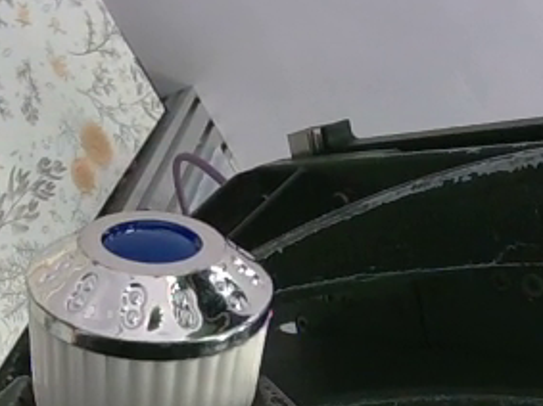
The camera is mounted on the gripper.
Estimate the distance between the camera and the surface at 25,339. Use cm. 47.2 centimeters
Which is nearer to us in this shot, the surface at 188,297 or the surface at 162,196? the surface at 188,297
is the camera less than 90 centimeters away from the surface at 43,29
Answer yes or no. yes
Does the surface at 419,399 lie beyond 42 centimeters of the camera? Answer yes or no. no
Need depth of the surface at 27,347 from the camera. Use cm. 47.2 centimeters
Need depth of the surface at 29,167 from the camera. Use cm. 51.6 centimeters
